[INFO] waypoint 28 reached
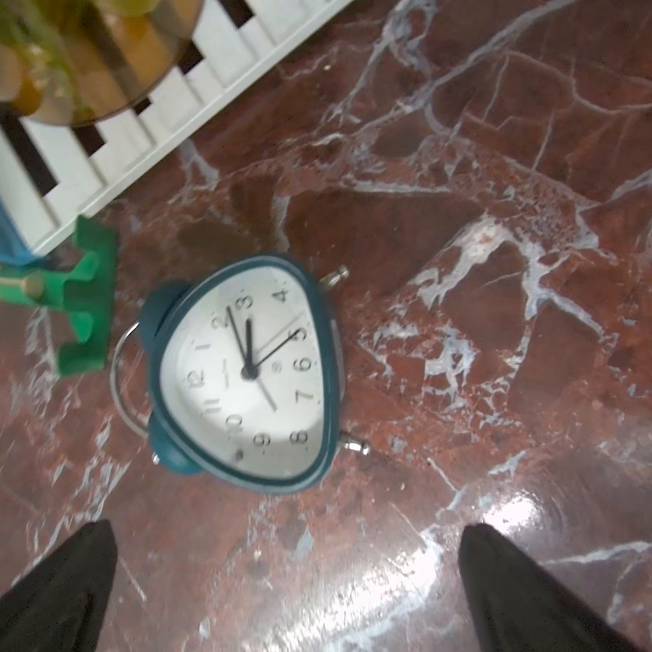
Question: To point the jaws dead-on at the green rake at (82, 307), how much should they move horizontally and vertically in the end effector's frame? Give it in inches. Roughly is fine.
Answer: That's 4 in left and 1 in up.

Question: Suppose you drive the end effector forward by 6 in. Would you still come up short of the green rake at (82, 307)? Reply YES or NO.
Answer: NO.

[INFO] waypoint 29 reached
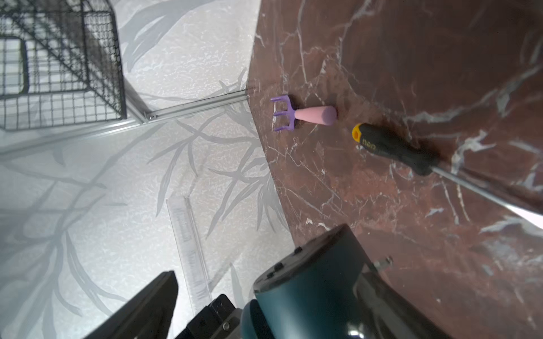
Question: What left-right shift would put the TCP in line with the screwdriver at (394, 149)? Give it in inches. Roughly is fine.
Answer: Roughly 5 in right.

